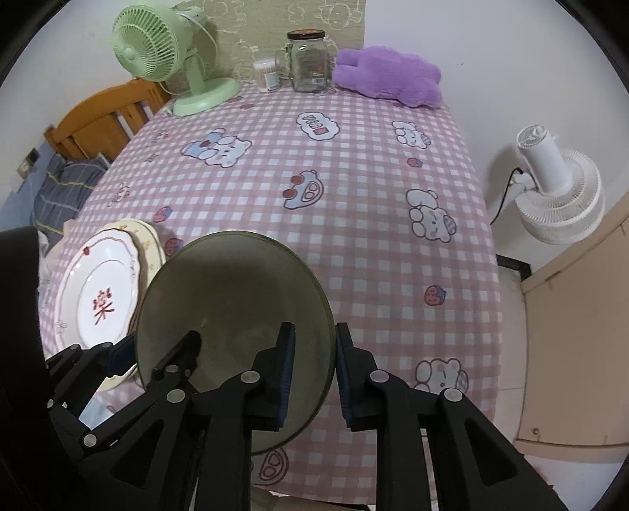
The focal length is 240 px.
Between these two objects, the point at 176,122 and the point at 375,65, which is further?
the point at 176,122

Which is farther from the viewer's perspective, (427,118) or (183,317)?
(427,118)

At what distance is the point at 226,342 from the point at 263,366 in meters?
0.088

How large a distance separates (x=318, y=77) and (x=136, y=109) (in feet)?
2.075

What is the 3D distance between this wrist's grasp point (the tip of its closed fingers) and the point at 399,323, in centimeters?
12.0

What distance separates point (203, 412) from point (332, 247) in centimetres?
20.8

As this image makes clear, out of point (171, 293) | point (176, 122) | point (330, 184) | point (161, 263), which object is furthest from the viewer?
point (176, 122)

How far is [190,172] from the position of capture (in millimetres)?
314

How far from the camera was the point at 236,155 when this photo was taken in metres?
0.324

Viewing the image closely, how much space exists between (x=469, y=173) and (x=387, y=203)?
17.2 cm

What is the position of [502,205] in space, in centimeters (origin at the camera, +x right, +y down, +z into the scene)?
(49.5, -16.8, 47.1)

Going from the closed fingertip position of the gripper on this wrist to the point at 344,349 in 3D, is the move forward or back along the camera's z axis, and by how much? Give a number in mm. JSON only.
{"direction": "back", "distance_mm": 32}

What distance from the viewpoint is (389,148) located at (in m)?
0.319

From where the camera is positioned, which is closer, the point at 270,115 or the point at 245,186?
the point at 245,186

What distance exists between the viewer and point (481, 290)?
0.736 feet

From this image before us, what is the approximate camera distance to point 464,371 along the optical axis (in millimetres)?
191

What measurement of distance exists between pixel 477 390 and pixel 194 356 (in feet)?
0.834

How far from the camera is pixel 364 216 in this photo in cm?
26.7

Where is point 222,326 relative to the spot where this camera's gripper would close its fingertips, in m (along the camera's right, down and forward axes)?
(-0.065, 0.004, 0.033)

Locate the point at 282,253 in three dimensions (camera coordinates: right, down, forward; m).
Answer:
(-0.016, -0.009, 0.131)

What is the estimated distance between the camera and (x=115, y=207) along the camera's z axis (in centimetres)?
30.1

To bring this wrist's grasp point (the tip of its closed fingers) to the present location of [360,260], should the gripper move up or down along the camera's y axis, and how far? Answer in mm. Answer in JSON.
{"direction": "up", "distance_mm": 46}

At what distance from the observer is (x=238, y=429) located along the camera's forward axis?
5.4 cm

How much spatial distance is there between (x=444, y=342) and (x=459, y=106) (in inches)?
22.55

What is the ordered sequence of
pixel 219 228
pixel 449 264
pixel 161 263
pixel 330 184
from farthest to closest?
pixel 330 184 → pixel 219 228 → pixel 449 264 → pixel 161 263

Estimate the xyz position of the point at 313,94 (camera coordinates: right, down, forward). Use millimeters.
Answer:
(3, -354, 399)

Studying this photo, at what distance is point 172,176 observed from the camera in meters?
0.315
